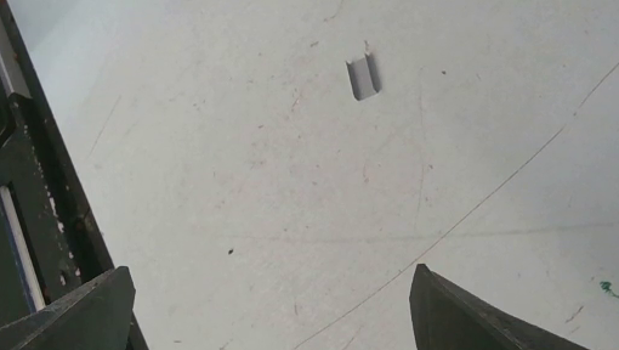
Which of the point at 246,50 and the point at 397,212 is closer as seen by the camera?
the point at 397,212

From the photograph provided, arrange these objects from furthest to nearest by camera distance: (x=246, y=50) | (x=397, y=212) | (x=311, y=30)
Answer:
(x=246, y=50) → (x=311, y=30) → (x=397, y=212)

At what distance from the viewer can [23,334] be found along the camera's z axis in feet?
0.296

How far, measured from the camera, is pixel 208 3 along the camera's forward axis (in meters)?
0.408

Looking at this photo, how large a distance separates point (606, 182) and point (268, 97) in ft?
0.666

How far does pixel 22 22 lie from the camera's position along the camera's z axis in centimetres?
54.1

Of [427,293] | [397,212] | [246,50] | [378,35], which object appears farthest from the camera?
[246,50]

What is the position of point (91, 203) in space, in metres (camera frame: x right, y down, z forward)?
(-0.180, 0.023, 0.420)

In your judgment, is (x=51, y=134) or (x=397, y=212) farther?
(x=51, y=134)

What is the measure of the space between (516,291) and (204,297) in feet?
0.630

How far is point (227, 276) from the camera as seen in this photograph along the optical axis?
1.102 feet

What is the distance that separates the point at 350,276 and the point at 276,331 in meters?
0.058

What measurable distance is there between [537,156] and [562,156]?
0.011 metres

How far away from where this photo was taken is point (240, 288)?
1.079 ft

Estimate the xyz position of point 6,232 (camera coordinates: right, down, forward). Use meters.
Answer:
(-0.279, 0.052, 0.460)

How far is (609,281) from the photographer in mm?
237

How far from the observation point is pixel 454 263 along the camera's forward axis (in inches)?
10.65

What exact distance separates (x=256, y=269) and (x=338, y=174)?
0.257ft

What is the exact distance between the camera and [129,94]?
428 millimetres

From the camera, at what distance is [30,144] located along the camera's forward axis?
47.6 centimetres

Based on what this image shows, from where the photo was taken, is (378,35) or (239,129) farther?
(239,129)

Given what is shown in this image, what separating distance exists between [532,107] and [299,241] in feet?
0.478

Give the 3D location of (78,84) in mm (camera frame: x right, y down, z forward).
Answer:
(-208, -81, 466)
